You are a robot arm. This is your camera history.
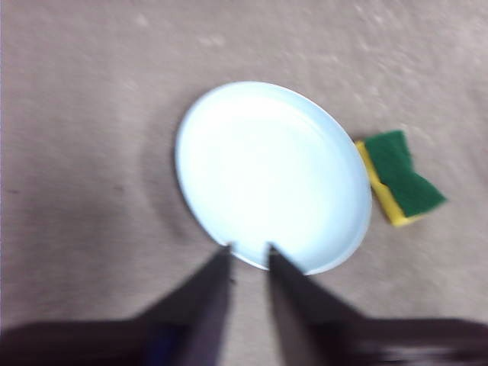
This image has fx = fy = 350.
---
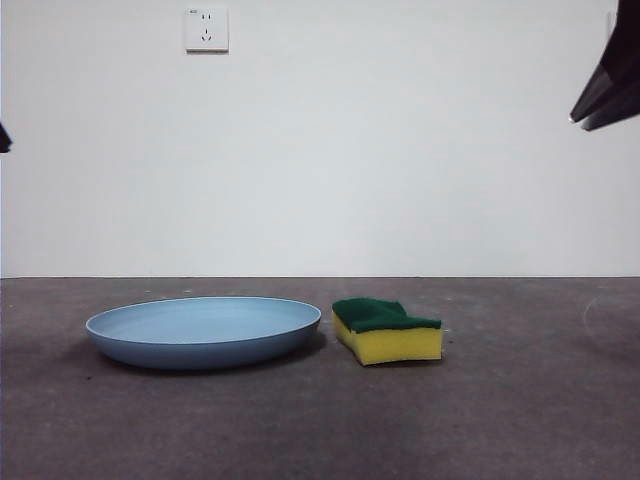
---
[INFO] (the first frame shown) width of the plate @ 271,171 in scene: 8.0 in
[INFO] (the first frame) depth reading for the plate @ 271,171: 13.8 in
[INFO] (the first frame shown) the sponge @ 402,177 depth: 15.0 in
